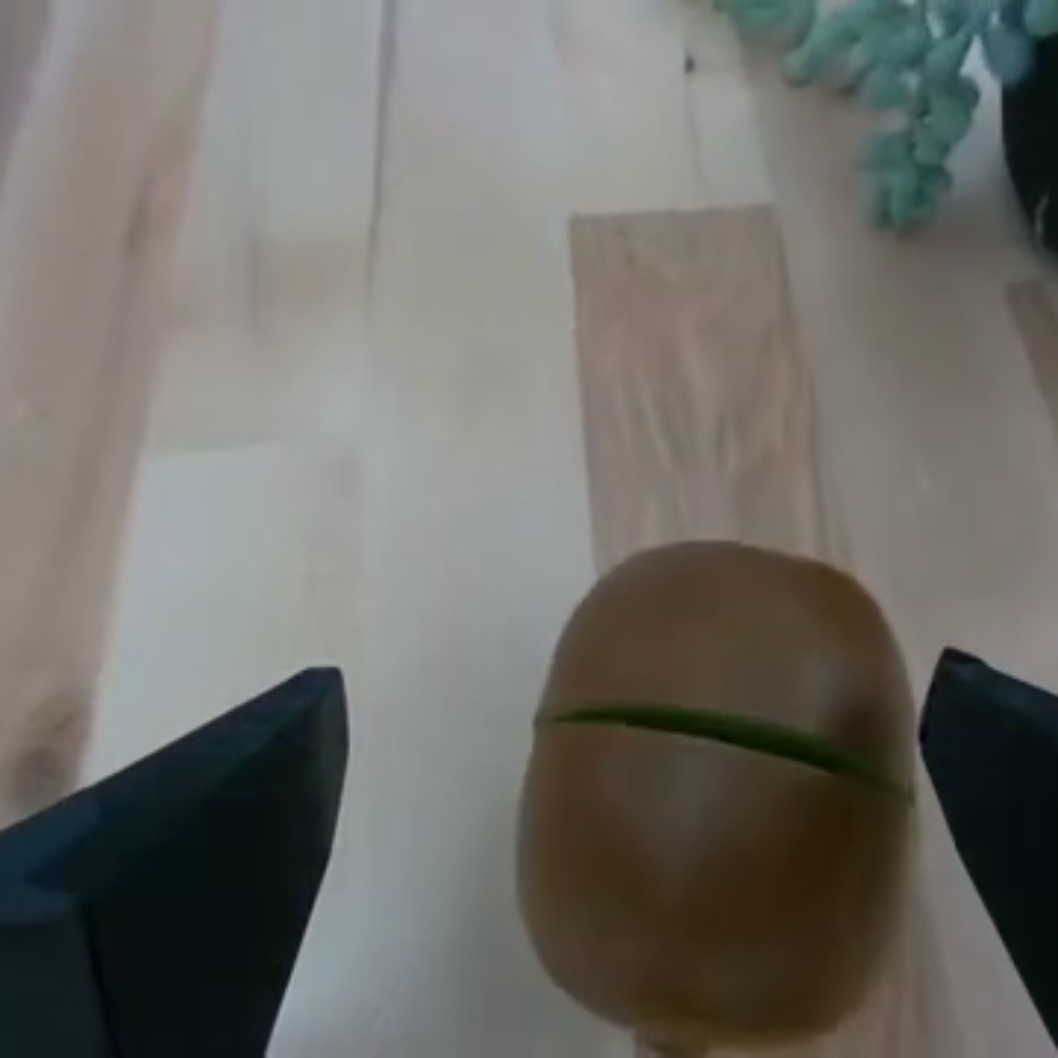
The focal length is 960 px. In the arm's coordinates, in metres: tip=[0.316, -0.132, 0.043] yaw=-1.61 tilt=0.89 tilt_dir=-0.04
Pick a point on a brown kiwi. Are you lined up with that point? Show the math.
Brown kiwi: at (718, 774)
Going straight down, the gripper lands at: (625, 726)
Gap right in the image ≈ 0.010 m
Gap up in the image ≈ -0.008 m
Image right, in the arm's axes = (cos(yaw), sin(yaw)) = (cos(-1.61), sin(-1.61)) = (-0.039, -0.999)
Image up, in the arm's axes = (-sin(yaw), cos(yaw)) = (0.999, -0.039)
Move = gap right × image right + gap up × image up = 0.010 × (-0.039, -0.999) + (-0.008) × (0.999, -0.039) = (-0.008, -0.010) m
Target = tip + move = (0.316, -0.132) + (-0.008, -0.010) = (0.308, -0.142) m
Length of the move = √((-0.008)² + (-0.010)²) = 0.013 m
Lined up (within 0.02 m)? 0.013 < 0.02, so yes
